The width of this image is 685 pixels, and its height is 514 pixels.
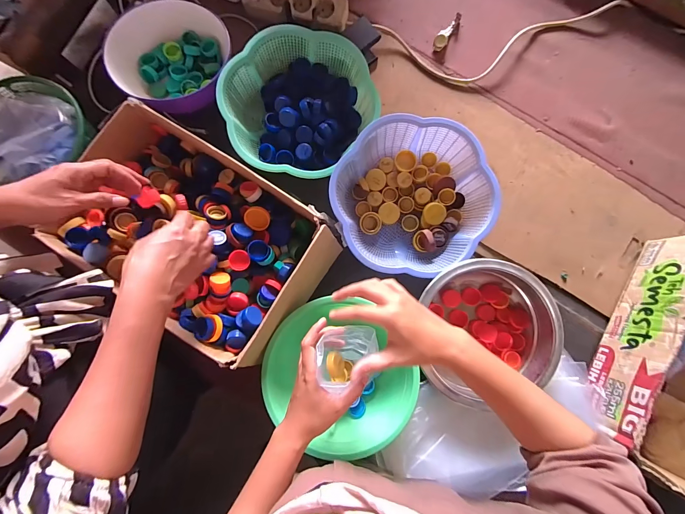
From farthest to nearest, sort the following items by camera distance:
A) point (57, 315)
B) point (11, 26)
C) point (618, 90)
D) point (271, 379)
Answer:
point (618, 90), point (11, 26), point (271, 379), point (57, 315)

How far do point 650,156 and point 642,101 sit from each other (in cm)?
11.3

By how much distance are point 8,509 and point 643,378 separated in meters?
0.723

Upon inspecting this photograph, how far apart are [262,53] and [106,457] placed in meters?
0.605

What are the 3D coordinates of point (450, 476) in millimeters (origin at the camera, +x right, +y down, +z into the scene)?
(171, 348, 489)

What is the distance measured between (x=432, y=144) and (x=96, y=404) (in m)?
0.576

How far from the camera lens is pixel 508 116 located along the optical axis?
1.967ft

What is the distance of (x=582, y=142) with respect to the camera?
593 millimetres

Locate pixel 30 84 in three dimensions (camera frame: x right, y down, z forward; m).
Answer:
(-0.556, -0.308, 0.549)

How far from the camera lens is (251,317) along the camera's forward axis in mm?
463

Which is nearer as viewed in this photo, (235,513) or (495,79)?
(235,513)

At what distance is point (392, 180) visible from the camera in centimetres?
56.4

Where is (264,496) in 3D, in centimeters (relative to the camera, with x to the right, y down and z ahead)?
(-8.8, 26.8, 34.5)

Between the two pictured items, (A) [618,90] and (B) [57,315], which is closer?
(B) [57,315]

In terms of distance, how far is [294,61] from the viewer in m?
0.569

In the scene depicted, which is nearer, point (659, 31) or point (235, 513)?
point (235, 513)

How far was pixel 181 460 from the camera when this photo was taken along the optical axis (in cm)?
50.5

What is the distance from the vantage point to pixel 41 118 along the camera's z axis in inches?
20.21

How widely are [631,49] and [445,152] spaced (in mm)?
442

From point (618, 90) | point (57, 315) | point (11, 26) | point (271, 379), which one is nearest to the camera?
point (57, 315)

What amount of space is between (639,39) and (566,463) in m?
0.802

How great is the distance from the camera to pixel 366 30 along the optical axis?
1.834 ft

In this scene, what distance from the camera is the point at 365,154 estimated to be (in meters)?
0.545
